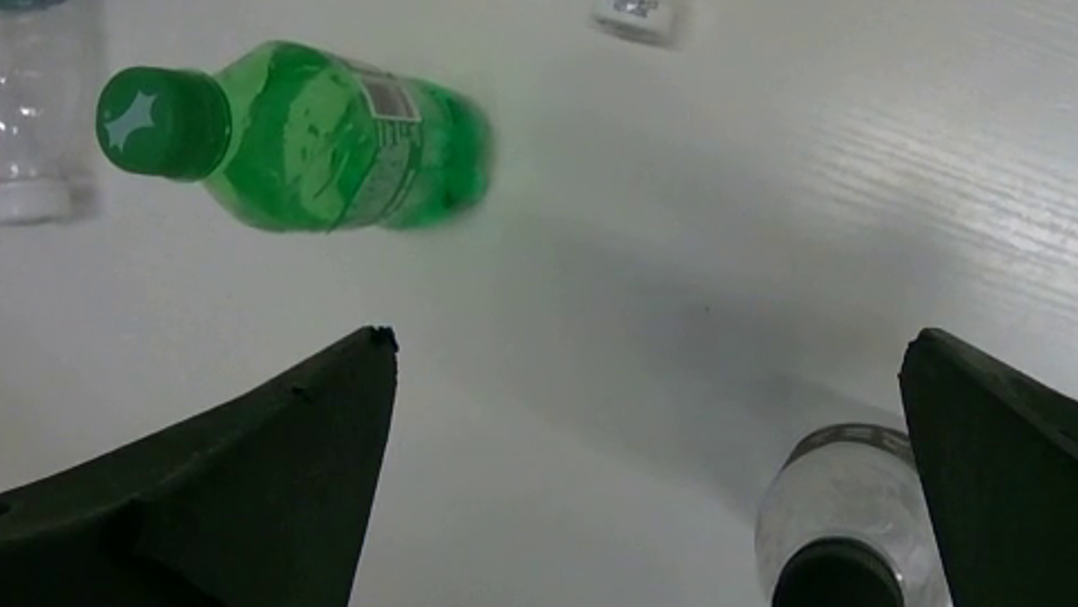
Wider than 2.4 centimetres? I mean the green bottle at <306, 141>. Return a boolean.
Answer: true
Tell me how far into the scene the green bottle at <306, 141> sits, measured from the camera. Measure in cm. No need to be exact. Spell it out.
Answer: twenty-seven centimetres
